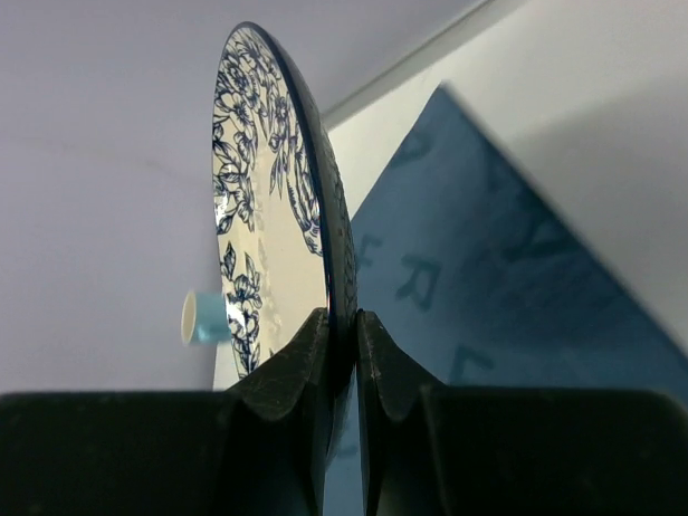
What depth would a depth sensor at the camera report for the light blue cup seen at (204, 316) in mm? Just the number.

691

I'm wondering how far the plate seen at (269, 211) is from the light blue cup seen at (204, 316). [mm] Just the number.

526

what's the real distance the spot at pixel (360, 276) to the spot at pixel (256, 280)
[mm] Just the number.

240

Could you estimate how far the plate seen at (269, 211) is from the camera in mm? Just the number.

211

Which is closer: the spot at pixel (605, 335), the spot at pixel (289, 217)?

spot at pixel (289, 217)

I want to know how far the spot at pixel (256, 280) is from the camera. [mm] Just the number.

242

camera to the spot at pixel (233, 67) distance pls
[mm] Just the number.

203

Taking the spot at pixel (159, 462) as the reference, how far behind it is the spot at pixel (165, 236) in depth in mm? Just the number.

886

